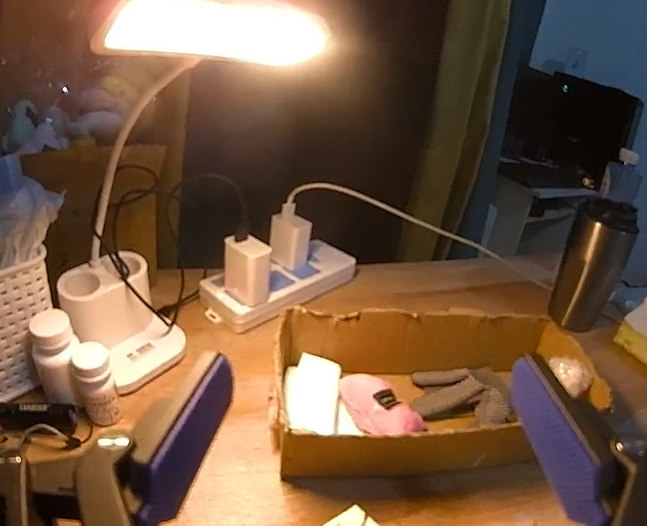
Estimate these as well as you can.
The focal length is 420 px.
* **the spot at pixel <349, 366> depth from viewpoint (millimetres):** 363
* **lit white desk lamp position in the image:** <211, 25>
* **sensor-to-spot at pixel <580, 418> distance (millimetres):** 77
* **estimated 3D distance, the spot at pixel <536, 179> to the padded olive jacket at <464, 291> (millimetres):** Not in the image.
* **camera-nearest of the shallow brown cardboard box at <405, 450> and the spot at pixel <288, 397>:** shallow brown cardboard box at <405, 450>
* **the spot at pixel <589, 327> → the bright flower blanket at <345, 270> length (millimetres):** Not visible.
